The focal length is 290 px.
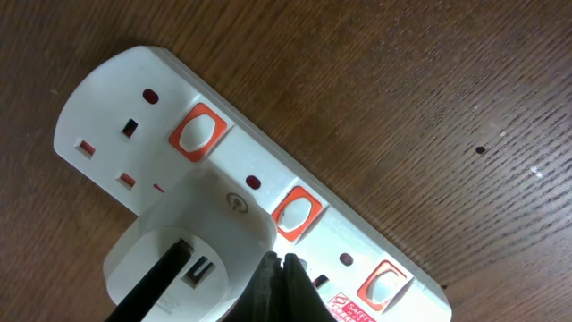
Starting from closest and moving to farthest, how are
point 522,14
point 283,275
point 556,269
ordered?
point 283,275 → point 522,14 → point 556,269

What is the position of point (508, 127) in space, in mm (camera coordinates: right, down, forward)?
(103, -15, 132)

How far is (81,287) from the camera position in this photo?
0.640ft

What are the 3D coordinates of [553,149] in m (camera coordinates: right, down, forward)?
(0.125, -0.005, 0.133)

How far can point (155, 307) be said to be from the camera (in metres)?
0.109

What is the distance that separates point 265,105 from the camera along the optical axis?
14.2 centimetres

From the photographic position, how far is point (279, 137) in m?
0.146

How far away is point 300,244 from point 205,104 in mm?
75

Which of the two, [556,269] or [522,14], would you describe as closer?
[522,14]

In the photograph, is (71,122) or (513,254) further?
(513,254)

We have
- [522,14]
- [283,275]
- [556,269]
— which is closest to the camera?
[283,275]

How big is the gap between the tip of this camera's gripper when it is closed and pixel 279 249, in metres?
0.039

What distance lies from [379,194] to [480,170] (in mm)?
49

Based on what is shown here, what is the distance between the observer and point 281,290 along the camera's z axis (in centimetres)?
7.4

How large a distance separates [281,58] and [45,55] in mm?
123

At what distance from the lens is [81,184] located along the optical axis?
17.0 centimetres

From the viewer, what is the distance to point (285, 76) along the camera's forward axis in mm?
137

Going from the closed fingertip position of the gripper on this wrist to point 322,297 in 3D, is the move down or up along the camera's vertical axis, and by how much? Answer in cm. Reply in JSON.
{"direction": "down", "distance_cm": 3.2}

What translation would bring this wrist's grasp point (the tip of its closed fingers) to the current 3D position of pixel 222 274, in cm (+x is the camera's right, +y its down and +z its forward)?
(-2.1, 0.5, 0.5)

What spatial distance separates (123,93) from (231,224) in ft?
0.241

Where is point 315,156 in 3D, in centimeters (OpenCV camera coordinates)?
(1.6, -0.2, 14.7)

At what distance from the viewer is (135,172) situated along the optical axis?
0.131m

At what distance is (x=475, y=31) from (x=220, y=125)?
116 mm

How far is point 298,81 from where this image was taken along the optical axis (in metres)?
0.137

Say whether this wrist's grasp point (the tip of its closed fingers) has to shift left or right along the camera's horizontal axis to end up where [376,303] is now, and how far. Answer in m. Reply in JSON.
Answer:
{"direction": "right", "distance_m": 0.045}

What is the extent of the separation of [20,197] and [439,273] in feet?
0.831
